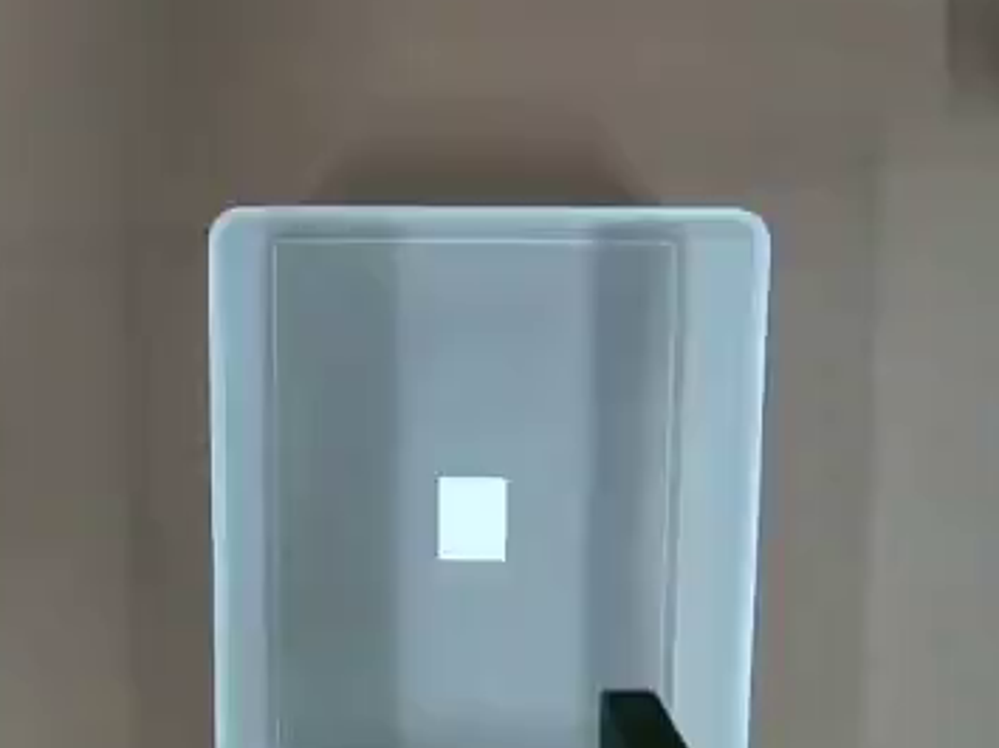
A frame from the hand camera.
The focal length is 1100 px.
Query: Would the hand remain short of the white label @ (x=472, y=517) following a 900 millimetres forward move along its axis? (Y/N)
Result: N
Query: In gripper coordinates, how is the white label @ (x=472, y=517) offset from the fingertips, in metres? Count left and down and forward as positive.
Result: -0.073, 0.101, 0.418
